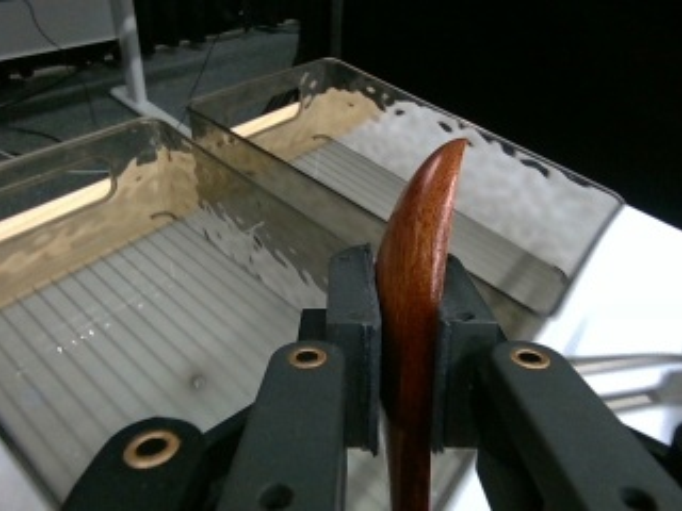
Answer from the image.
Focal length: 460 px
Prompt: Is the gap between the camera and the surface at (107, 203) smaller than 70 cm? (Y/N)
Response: Y

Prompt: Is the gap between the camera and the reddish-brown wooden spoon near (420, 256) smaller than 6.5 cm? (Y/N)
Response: N

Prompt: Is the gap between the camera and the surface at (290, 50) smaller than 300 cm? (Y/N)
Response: Y

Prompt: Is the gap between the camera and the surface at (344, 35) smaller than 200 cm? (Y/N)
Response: Y

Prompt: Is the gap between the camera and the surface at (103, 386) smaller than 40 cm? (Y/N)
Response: Y

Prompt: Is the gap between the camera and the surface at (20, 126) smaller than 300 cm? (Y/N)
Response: Y

